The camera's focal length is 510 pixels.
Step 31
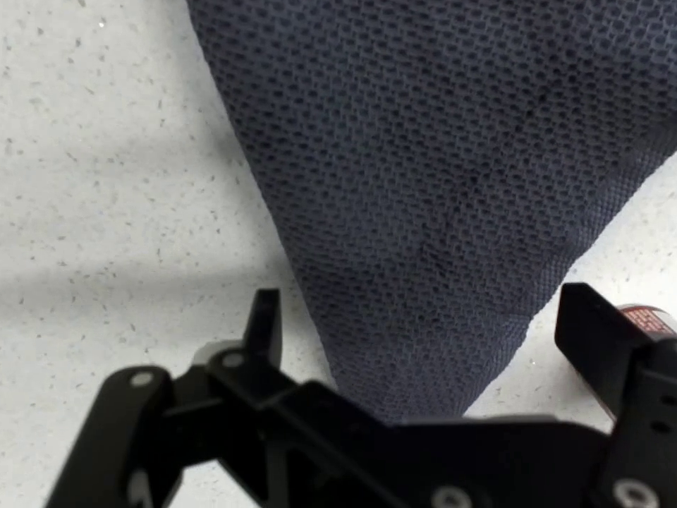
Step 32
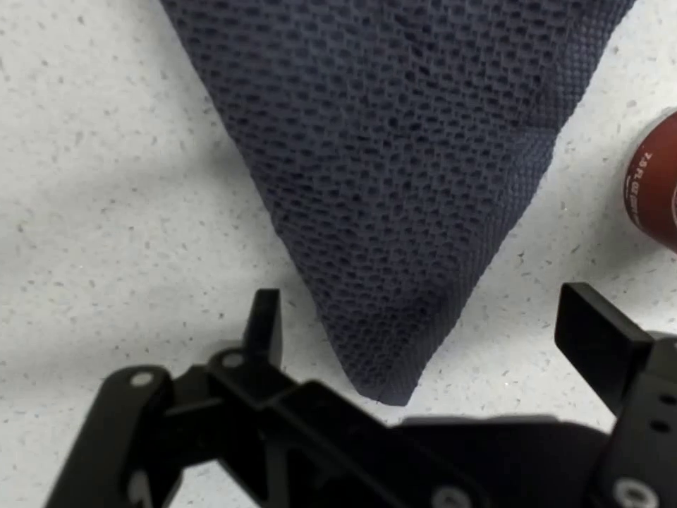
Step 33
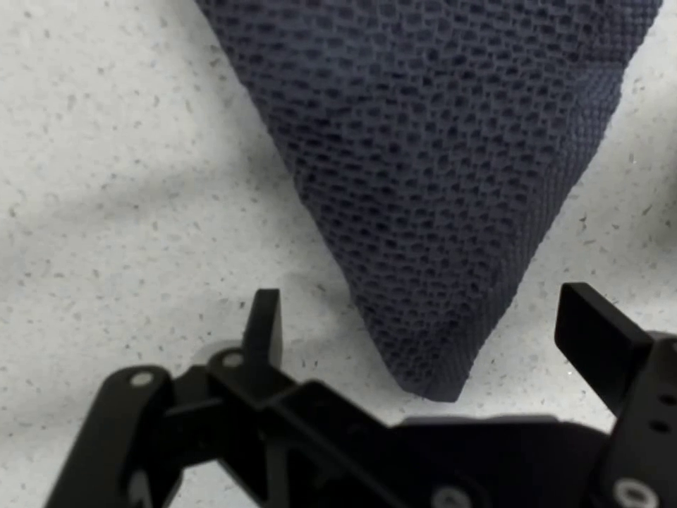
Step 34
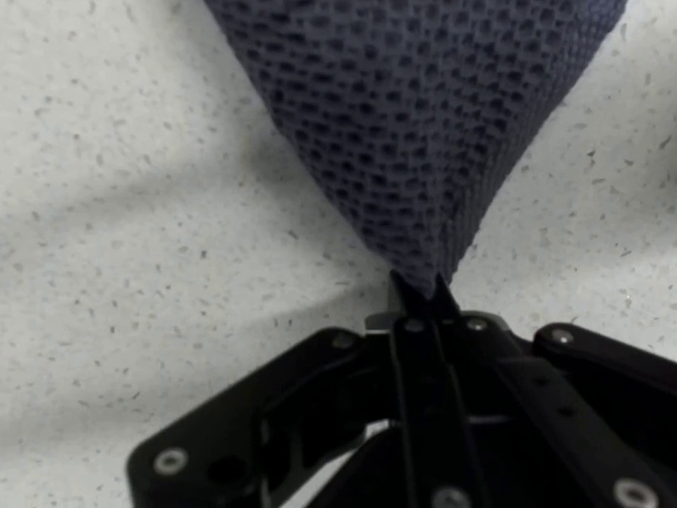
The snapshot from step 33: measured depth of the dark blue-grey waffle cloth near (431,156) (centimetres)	14.4
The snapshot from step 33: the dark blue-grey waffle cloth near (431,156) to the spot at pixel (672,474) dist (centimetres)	9.3
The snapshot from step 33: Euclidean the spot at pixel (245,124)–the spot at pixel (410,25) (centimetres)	5.8
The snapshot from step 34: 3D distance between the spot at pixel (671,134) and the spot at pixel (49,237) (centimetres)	19.7
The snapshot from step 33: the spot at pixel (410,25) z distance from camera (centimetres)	13.6
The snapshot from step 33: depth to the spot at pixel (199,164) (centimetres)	16.5
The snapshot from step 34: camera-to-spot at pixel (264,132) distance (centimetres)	15.1
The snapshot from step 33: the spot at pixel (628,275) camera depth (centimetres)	19.9
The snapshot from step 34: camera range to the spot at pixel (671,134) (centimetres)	16.2
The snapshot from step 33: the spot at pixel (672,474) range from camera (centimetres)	7.4
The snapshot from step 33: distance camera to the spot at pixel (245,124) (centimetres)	16.1
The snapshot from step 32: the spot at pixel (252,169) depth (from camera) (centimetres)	16.4
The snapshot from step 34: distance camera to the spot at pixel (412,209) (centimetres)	14.5
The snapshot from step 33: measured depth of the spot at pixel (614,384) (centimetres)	13.2
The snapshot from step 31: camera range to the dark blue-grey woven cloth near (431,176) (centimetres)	22.4
